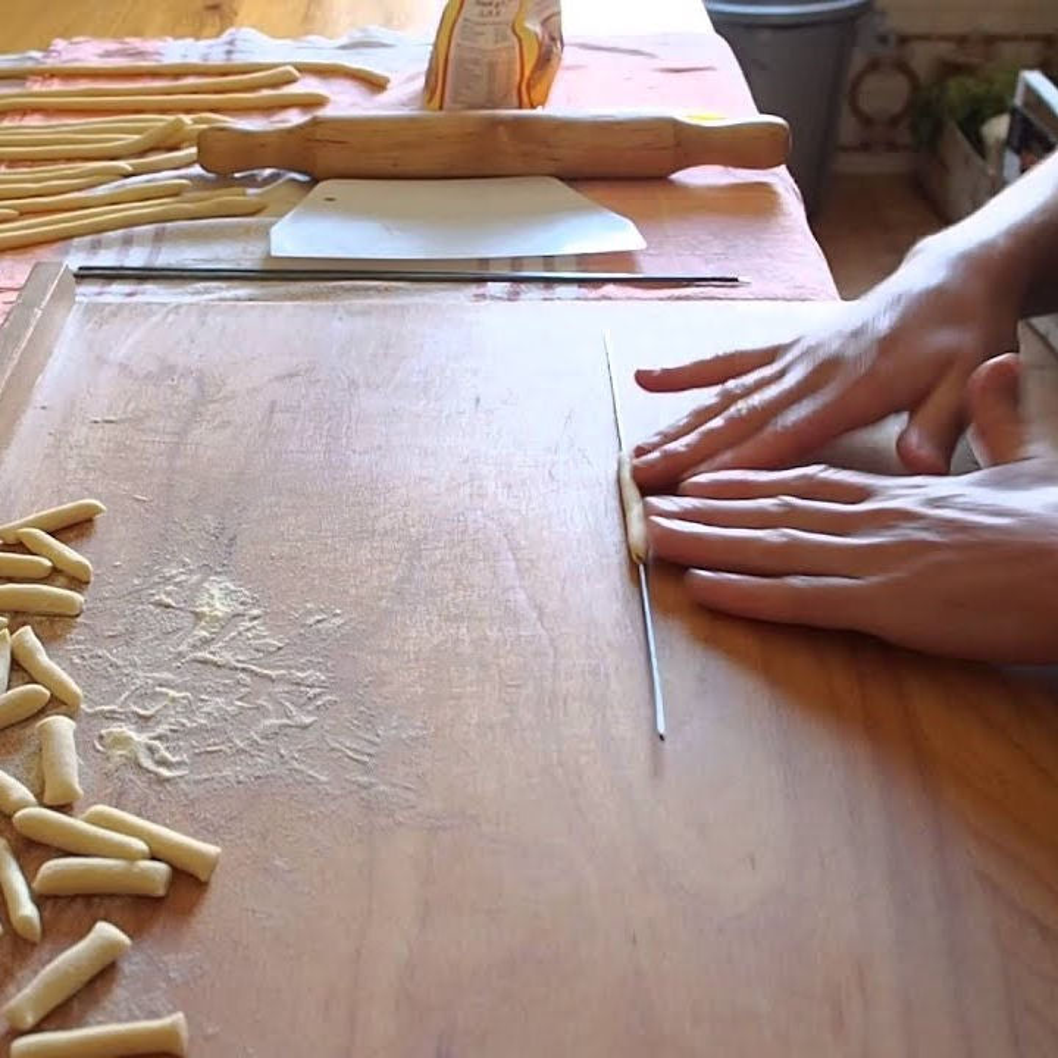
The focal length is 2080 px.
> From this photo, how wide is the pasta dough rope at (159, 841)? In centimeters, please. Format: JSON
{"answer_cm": 1.2}
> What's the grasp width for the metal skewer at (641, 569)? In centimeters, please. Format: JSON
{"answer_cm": 0.3}
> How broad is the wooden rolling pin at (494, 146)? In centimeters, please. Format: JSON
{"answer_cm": 4.1}
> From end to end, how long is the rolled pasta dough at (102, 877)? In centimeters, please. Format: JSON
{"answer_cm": 5.6}
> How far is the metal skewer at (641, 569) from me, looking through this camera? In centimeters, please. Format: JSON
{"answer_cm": 99.9}
